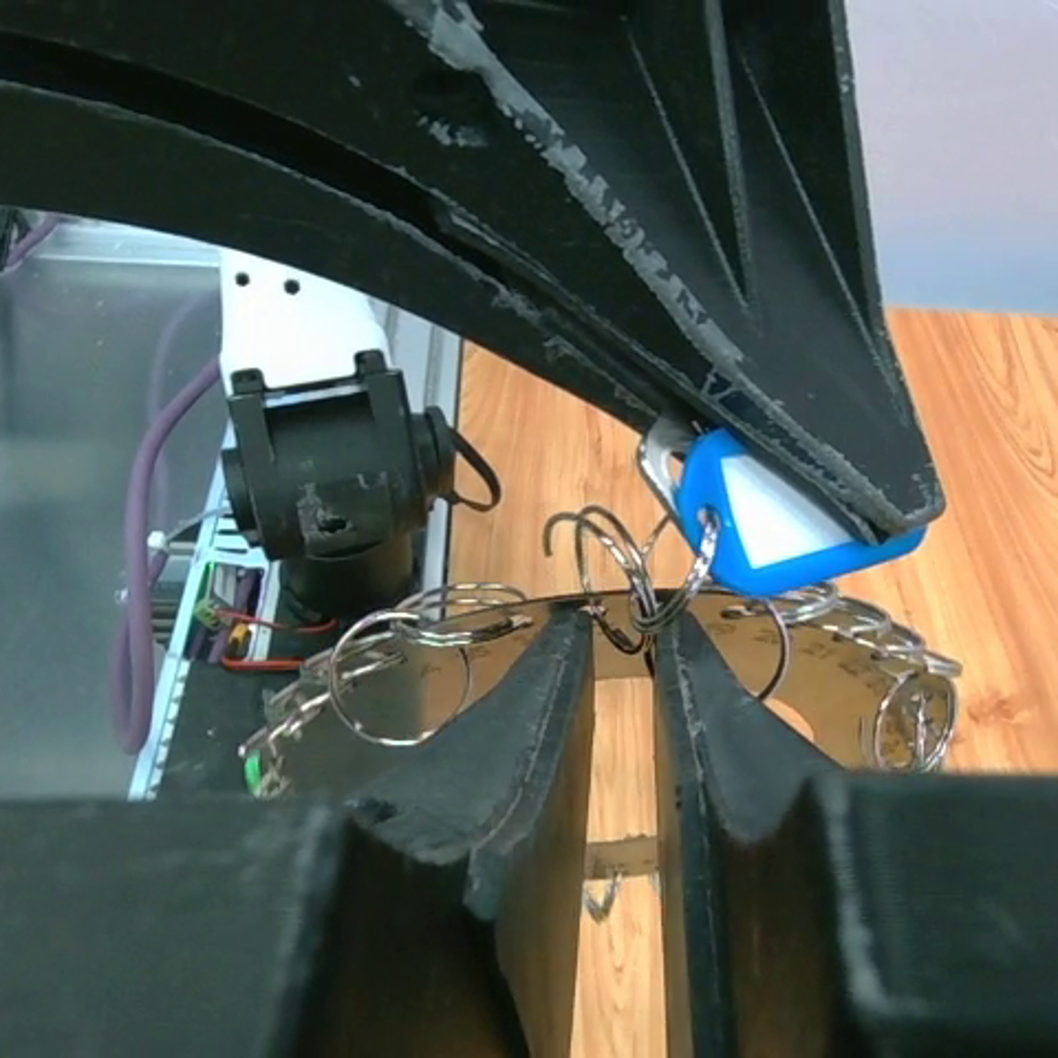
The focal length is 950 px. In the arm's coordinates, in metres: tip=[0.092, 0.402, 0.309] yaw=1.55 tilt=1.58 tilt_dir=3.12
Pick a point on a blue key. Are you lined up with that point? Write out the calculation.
Blue key: pixel (792, 549)
Spot straight below the gripper: (519, 1045)
Offset right in the picture ≈ 0.025 m
Offset up in the picture ≈ -0.003 m
Picture right, in the arm's axes = (cos(yaw), sin(yaw)) = (cos(1.55), sin(1.55)) = (0.021, 1.000)
Picture up, in the arm's axes = (-sin(yaw), cos(yaw)) = (-1.000, 0.021)
Move = offset right · picture right + offset up · picture up = 0.025 · (0.021, 1.000) + (-0.003) · (-1.000, 0.021) = (0.004, 0.025) m
New position = tip + move = (0.092, 0.402) + (0.004, 0.025) = (0.096, 0.427) m
Distance to move = √(0.004² + 0.025²) = 0.025 m
Lined up (within 0.02 m)? 0.025 ≥ 0.02, so no
